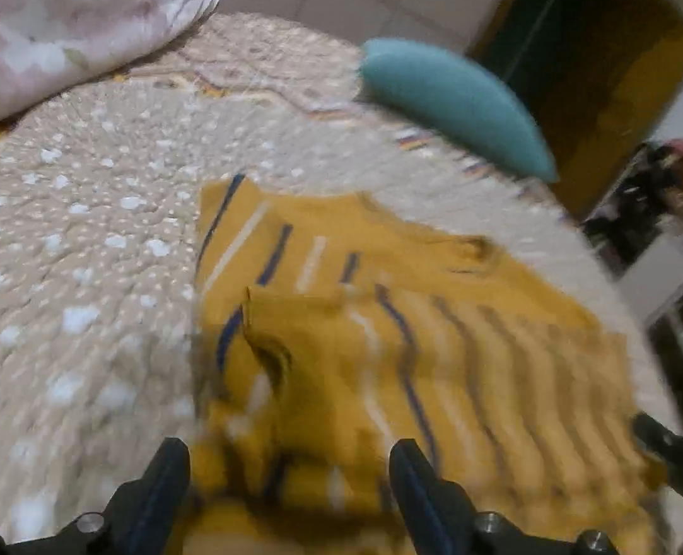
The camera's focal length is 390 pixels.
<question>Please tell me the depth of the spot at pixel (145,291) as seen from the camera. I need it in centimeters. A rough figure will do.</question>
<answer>About 18 cm.</answer>
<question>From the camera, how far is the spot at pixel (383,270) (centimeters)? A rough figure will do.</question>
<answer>About 24 cm.</answer>
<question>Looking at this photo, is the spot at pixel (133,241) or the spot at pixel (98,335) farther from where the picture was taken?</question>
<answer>The spot at pixel (133,241).</answer>
